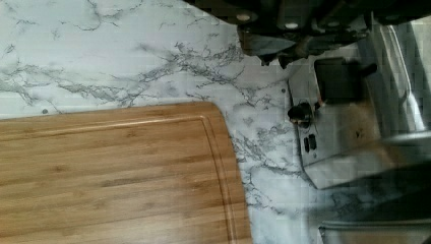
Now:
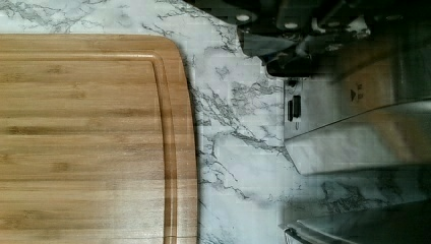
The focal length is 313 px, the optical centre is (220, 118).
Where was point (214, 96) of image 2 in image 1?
[245, 139]
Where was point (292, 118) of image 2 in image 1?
[309, 150]
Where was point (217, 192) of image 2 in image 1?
[258, 211]
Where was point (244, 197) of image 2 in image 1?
[278, 213]
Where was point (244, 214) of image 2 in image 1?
[280, 224]
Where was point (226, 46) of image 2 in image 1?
[248, 102]
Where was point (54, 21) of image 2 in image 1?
[120, 97]
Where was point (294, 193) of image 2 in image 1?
[313, 205]
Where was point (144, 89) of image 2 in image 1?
[199, 141]
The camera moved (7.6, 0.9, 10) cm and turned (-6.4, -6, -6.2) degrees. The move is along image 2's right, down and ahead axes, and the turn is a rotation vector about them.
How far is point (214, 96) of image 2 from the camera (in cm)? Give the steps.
Same point in image 1: (245, 139)
Lens distortion: small
Without the rotation = (245, 139) rotated by (6.4, 6, 6.2) degrees = (278, 108)
Disparity in x = 278 - 214 = 64 px
Pixels from centre = 278 - 220 = 58 px
Depth = (focal length * move right - pixels from centre * move ahead) / disparity = (313 * 7.6 - 58 * 10) / 64 = (2378.8 - 580) / 64 = 1798.8 / 64 = 28.1 cm
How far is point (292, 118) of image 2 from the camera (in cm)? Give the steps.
Same point in image 1: (309, 150)
Lens distortion: small
Without the rotation = (309, 150) rotated by (6.4, 6, 6.2) degrees = (343, 127)
Disparity in x = 343 - 292 = 51 px
Pixels from centre = 343 - 220 = 123 px
Depth = (focal length * move right - pixels from centre * move ahead) / disparity = (313 * 7.6 - 123 * 10) / 51 = (2378.8 - 1230) / 51 = 1148.8 / 51 = 22.5 cm
